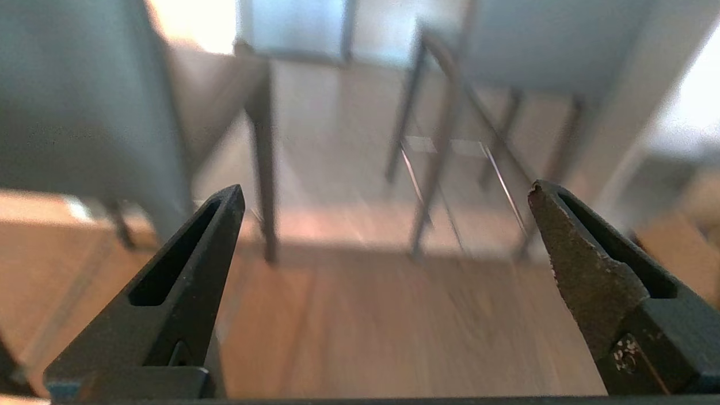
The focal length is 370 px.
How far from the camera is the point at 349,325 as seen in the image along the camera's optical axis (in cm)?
89.9

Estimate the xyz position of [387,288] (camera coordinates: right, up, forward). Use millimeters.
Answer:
(74, -233, 1001)

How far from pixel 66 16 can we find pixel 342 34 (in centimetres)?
229.6

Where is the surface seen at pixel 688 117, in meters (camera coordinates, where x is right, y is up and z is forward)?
(0.848, 0.221, 0.950)

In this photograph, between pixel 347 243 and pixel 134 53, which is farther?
pixel 347 243

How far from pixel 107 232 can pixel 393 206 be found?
0.862 meters

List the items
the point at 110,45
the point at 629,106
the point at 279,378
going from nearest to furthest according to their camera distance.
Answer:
the point at 110,45 < the point at 279,378 < the point at 629,106

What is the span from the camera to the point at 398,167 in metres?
1.492

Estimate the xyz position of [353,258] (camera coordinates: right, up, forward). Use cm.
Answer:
(-1.8, -16.3, 107.3)

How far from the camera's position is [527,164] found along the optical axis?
58.57 inches

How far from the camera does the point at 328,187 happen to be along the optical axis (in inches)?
52.21

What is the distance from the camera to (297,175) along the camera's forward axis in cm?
135.9

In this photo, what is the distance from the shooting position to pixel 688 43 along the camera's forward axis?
2.745 ft

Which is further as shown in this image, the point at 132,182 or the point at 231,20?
the point at 231,20

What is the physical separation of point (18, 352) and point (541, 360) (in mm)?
1146

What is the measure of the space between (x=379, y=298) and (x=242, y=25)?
2.037 metres

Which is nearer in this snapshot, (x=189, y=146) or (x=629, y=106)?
(x=189, y=146)

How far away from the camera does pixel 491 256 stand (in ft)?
3.772

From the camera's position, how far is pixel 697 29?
32.34 inches

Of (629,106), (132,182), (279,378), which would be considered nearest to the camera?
(132,182)

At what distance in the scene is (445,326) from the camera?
93.0 cm

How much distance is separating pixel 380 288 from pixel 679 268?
793 mm

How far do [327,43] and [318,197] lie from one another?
1492mm
